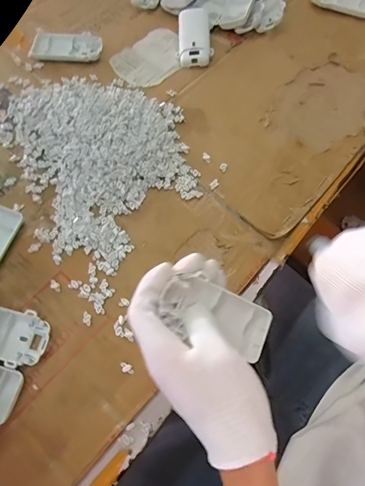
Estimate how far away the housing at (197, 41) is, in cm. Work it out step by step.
Opposite edges: (194, 7), (195, 66)
Real span ≈ 8.5 cm
Apparent span = sqrt((195 - 194)^2 + (66 - 7)^2) = 59 px
Focal length ≈ 350 px
Distance = focal length * real span / apparent span = 350 * 8.5 / 59 = 50.4 cm
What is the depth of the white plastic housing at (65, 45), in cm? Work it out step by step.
Opposite edges: (30, 47), (102, 48)
Real span ≈ 10.3 cm
Apparent span = sqrt((102 - 30)^2 + (48 - 47)^2) = 72 px
Distance = focal length * real span / apparent span = 350 * 10.3 / 72 = 50.1 cm
